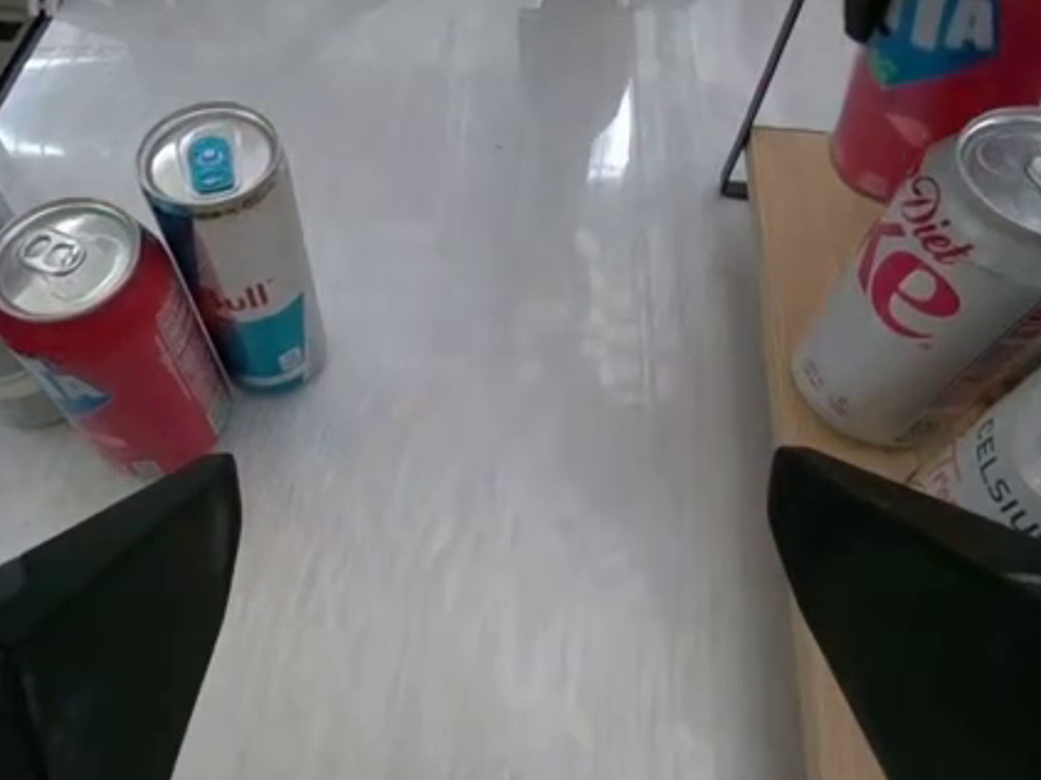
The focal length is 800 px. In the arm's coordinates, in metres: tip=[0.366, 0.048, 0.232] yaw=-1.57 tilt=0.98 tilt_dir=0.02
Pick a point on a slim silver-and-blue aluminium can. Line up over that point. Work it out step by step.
Slim silver-and-blue aluminium can: at (210, 164)
Spot straight below the gripper: (474, 774)
Gap right in the picture ≈ -0.090 m
Gap up in the picture ≈ 0.170 m
Picture right, in the arm's axes = (cos(yaw), sin(yaw)) = (cos(-1.57), sin(-1.57)) = (0.001, -1.000)
Picture up, in the arm's axes = (-sin(yaw), cos(yaw)) = (1.000, 0.001)
Move = gap right * picture right + gap up * picture up = -0.090 * (0.001, -1.000) + 0.170 * (1.000, 0.001) = (0.170, 0.090) m
New position = tip + move = (0.366, 0.048) + (0.170, 0.090) = (0.536, 0.138) m
Distance to move = sqrt(0.170^2 + 0.090^2) = 0.192 m
Lined up before moving (within 0.02 m)? 0.192 >= 0.02, so no
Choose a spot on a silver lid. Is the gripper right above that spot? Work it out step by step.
Silver lid: at (62, 255)
Spot straight below the gripper: (474, 774)
Gap right in the picture ≈ -0.138 m
Gap up in the picture ≈ 0.138 m
Picture right, in the arm's axes = (cos(yaw), sin(yaw)) = (cos(-1.57), sin(-1.57)) = (0.001, -1.000)
Picture up, in the arm's axes = (-sin(yaw), cos(yaw)) = (1.000, 0.001)
Move = gap right * picture right + gap up * picture up = -0.138 * (0.001, -1.000) + 0.138 * (1.000, 0.001) = (0.138, 0.138) m
New position = tip + move = (0.366, 0.048) + (0.138, 0.138) = (0.504, 0.186) m
Distance to move = sqrt(0.138^2 + 0.138^2) = 0.195 m
Lined up (within 0.02 m)? 0.195 >= 0.02, so no
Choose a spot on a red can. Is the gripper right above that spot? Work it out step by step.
Red can: at (94, 312)
Spot straight below the gripper: (474, 774)
Gap right in the picture ≈ -0.123 m
Gap up in the picture ≈ 0.116 m
Picture right, in the arm's axes = (cos(yaw), sin(yaw)) = (cos(-1.57), sin(-1.57)) = (0.001, -1.000)
Picture up, in the arm's axes = (-sin(yaw), cos(yaw)) = (1.000, 0.001)
Move = gap right * picture right + gap up * picture up = -0.123 * (0.001, -1.000) + 0.116 * (1.000, 0.001) = (0.116, 0.123) m
New position = tip + move = (0.366, 0.048) + (0.116, 0.123) = (0.482, 0.171) m
Distance to move = sqrt(0.116^2 + 0.123^2) = 0.169 m
Lined up (within 0.02 m)? 0.169 >= 0.02, so no
